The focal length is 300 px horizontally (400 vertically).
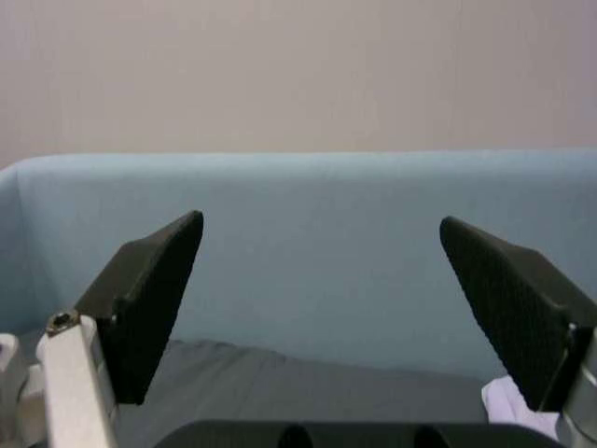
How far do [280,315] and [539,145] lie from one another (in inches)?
25.55

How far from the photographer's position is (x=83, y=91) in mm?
865

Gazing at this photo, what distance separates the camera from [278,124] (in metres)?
0.760

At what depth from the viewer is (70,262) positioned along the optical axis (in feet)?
2.953

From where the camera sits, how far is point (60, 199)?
33.72 inches

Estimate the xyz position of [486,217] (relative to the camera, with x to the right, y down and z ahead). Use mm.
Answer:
(392, -12, 623)

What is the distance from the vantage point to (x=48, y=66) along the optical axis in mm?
871

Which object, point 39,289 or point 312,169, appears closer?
point 312,169

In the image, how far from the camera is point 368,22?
2.213 ft

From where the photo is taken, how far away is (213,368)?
71.7 cm

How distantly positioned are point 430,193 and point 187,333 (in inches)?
26.95

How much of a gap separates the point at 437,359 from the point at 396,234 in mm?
246

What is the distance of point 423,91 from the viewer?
2.214ft

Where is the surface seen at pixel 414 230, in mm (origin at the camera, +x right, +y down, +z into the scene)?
(257, 7, 658)

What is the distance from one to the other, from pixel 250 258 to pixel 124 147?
0.455 meters

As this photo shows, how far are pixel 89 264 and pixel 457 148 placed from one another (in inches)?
40.03

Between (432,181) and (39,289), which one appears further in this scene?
(39,289)

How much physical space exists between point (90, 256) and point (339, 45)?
0.816m

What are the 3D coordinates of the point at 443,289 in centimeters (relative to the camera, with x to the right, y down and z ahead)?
(32.6, 10.7, 67.0)

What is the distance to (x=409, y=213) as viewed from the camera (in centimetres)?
65.3

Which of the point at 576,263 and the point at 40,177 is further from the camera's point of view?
the point at 40,177
